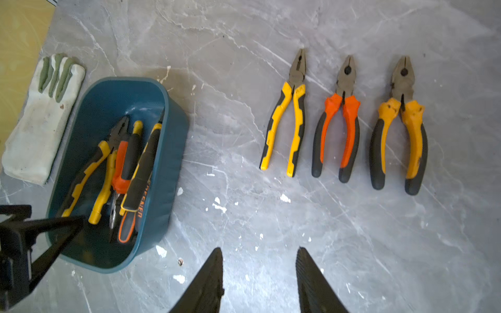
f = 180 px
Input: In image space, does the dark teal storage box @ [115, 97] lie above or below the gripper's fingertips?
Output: The dark teal storage box @ [115, 97] appears above the gripper's fingertips in the image.
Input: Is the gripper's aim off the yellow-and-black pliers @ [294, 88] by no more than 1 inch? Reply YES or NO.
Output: NO.
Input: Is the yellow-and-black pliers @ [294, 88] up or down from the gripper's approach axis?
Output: You'd move up.
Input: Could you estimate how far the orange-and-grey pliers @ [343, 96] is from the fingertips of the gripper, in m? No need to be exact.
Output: I estimate 0.23 meters.
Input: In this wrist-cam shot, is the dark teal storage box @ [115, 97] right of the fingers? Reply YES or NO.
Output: NO.
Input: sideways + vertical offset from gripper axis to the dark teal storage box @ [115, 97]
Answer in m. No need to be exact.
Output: It's 0.23 meters to the left and 0.04 meters up in the gripper's frame.
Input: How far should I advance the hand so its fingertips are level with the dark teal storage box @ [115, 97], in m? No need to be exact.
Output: Close to 0.24 meters.
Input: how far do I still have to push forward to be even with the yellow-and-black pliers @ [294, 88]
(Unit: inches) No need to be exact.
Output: 8 inches ahead.
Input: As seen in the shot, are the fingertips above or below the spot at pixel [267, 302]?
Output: In the shot, the fingertips are above the spot at pixel [267, 302].
